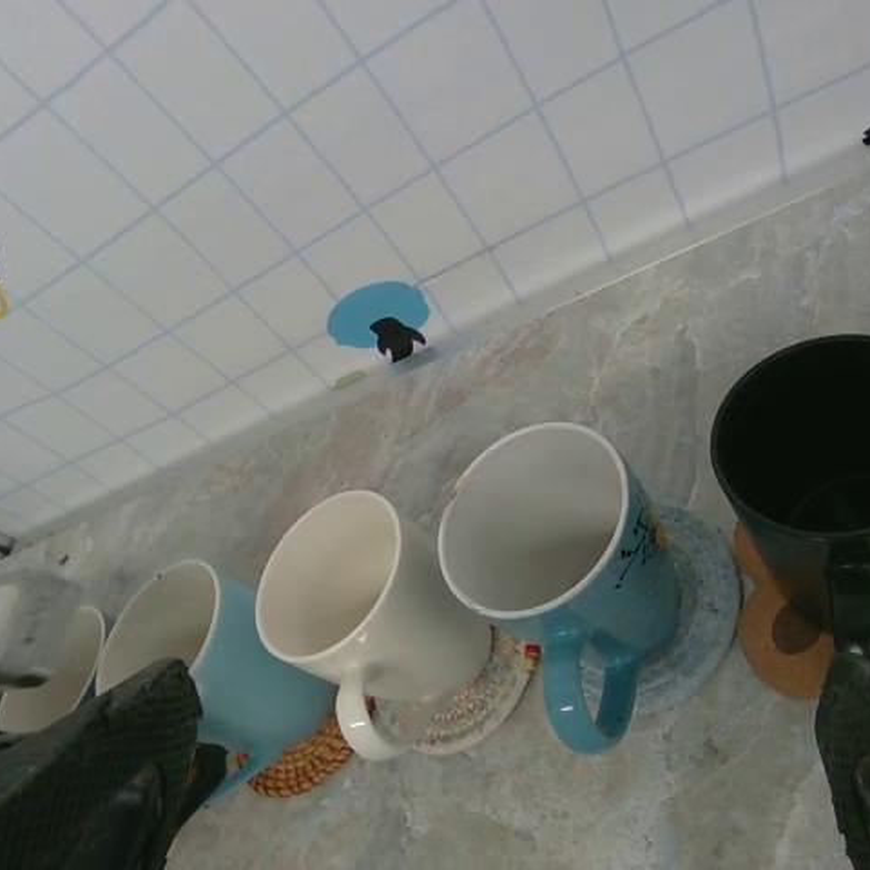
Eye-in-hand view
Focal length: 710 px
Query: Which one, the white cup near (406, 635) or the black mug near (841, 443), is not the rightmost of the two?
Result: the white cup
Query: Shifting the white cup near (406, 635) which way, right or left in the camera view, would widen the horizontal gap between it and the black mug near (841, 443)?
Result: left
Query: Swinging the camera left or right: which one points it more away from the pale round coaster near (676, 671)?
Result: left
